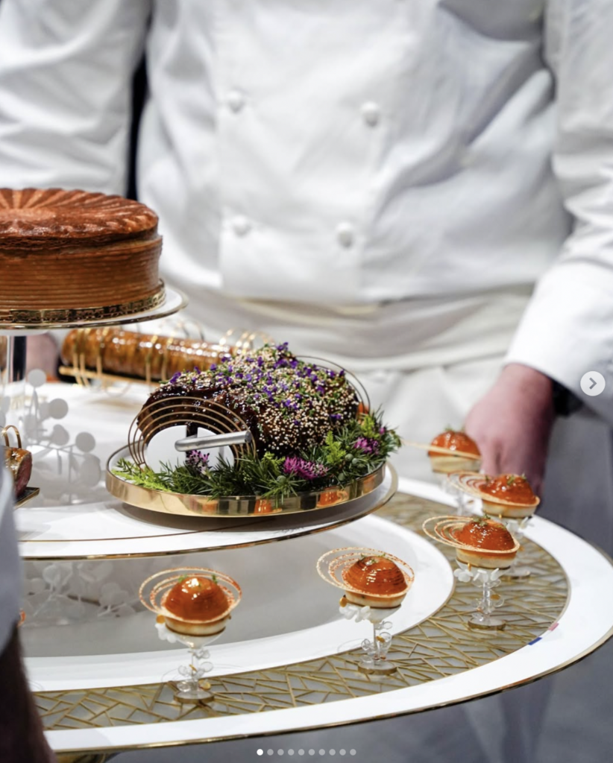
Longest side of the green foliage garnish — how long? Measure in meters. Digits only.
0.25
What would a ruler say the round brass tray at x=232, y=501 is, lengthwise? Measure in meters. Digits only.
0.23
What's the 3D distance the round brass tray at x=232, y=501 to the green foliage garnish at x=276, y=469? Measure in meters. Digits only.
0.05
